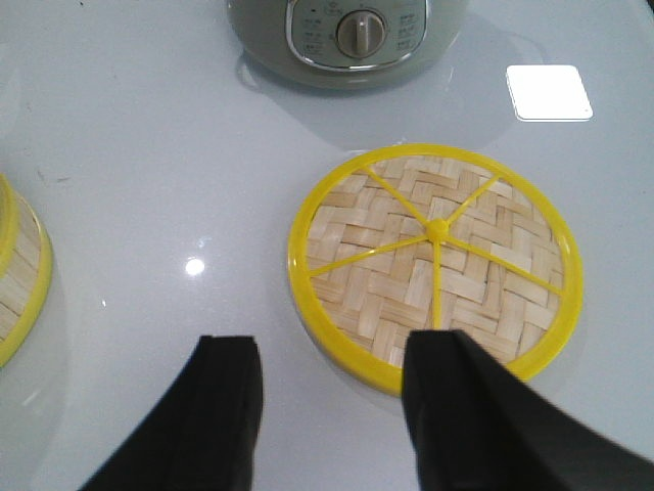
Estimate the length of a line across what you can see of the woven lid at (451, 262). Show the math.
Actual size ~ 21.8 cm
Edge pixels: (291, 281), (575, 249)
Size in the image = sqrt((575 - 291)**2 + (281 - 249)**2) = 286 px
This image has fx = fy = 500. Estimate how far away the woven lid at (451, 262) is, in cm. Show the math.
Depth = focal length * actual size / size in the image = 500 * 21.8 / 286 = 38.1 cm
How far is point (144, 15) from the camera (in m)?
0.58
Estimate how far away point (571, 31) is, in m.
0.56
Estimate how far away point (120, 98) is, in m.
0.51
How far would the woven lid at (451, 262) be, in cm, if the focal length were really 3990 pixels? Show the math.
Depth = focal length * actual size / size in the image = 3990 * 21.8 / 286 = 304.1 cm
